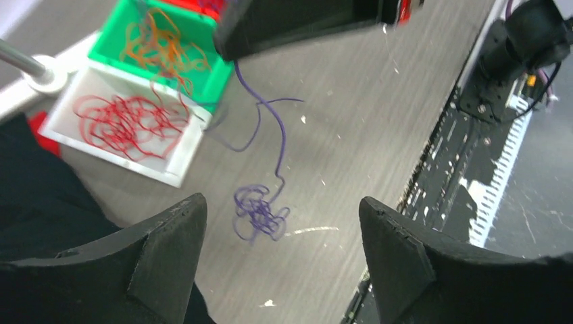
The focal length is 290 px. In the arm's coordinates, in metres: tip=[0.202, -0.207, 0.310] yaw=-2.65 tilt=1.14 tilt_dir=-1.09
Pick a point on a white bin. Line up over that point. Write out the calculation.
White bin: at (102, 81)
Where the gripper would land: (281, 229)
Error right in the image ≈ -0.264 m
Error up in the image ≈ 0.207 m
Image right, in the arm's axes = (cos(yaw), sin(yaw)) = (cos(-2.65), sin(-2.65)) = (-0.882, -0.472)
Image up, in the arm's axes = (-sin(yaw), cos(yaw)) = (0.472, -0.882)
Move = error right × image right + error up × image up = -0.264 × (-0.882, -0.472) + 0.207 × (0.472, -0.882) = (0.331, -0.058) m
New position = tip + move = (0.202, -0.207) + (0.331, -0.058) = (0.533, -0.265) m
Length of the move = √(0.331² + (-0.058)²) = 0.336 m
Lined up to begin with (within 0.02 m)? 0.336 ≥ 0.02, so no
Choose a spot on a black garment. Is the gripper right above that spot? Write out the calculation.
Black garment: at (53, 219)
Where the gripper would land: (281, 229)
Error right in the image ≈ -0.275 m
Error up in the image ≈ 0.007 m
Image right, in the arm's axes = (cos(yaw), sin(yaw)) = (cos(-2.65), sin(-2.65)) = (-0.882, -0.472)
Image up, in the arm's axes = (-sin(yaw), cos(yaw)) = (0.472, -0.882)
Move = error right × image right + error up × image up = -0.275 × (-0.882, -0.472) + 0.007 × (0.472, -0.882) = (0.246, 0.124) m
New position = tip + move = (0.202, -0.207) + (0.246, 0.124) = (0.448, -0.083) m
Length of the move = √(0.246² + 0.124²) = 0.275 m
Lined up (within 0.02 m)? 0.275 ≥ 0.02, so no
